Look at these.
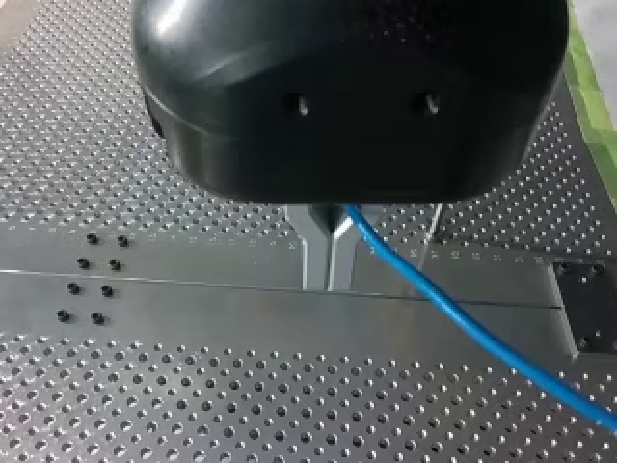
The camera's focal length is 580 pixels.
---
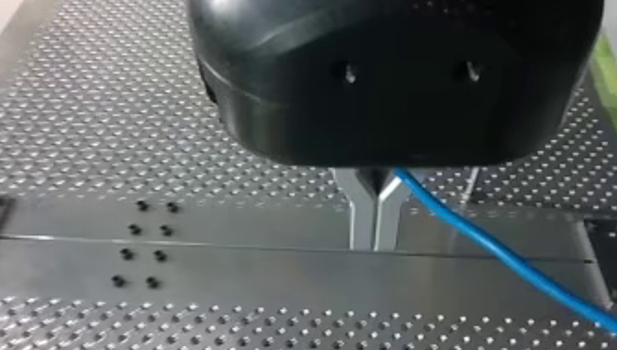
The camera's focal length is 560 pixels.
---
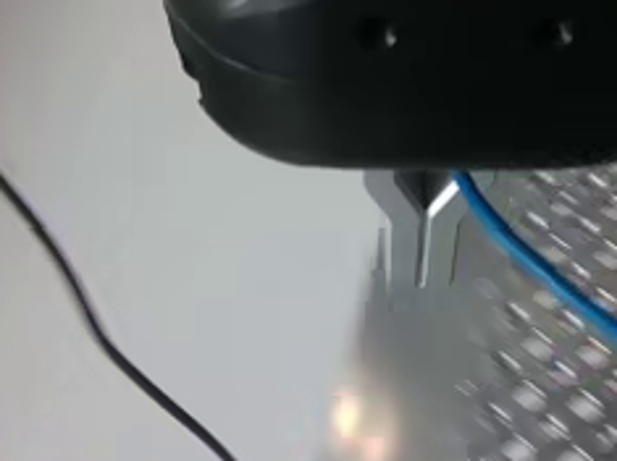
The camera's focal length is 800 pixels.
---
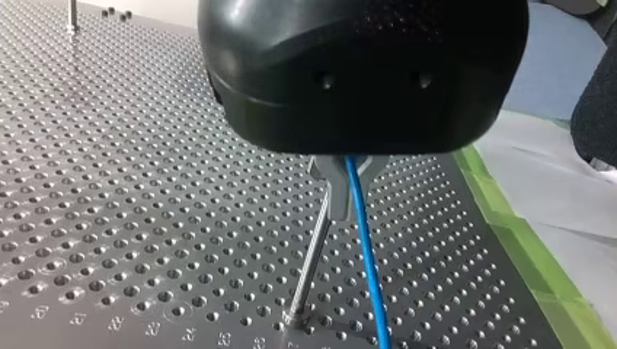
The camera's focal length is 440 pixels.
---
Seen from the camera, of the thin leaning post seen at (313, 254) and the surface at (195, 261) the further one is the surface at (195, 261).
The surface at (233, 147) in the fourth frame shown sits 45cm from the camera.
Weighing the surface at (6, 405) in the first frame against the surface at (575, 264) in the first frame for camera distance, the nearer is the surface at (6, 405) in the first frame.
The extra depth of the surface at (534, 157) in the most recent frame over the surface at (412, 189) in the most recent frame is 21cm.
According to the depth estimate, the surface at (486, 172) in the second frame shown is 61cm from the camera.
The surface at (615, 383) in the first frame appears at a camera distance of 50cm.
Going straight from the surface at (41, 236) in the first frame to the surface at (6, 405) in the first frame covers 18cm.
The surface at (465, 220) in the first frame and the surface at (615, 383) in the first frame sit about 20cm from each other.
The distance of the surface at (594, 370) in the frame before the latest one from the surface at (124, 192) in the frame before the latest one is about 23cm.
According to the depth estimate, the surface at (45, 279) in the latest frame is 26cm from the camera.
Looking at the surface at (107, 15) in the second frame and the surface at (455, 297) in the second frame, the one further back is the surface at (107, 15) in the second frame.
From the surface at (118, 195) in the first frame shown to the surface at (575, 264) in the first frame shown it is 46cm.
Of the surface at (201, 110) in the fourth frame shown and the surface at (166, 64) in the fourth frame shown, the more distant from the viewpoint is the surface at (166, 64) in the fourth frame shown.
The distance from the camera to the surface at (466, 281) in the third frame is 31cm.
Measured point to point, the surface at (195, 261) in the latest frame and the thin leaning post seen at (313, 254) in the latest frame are 9cm apart.
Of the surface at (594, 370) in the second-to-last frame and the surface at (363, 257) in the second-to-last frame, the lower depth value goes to the surface at (594, 370) in the second-to-last frame.
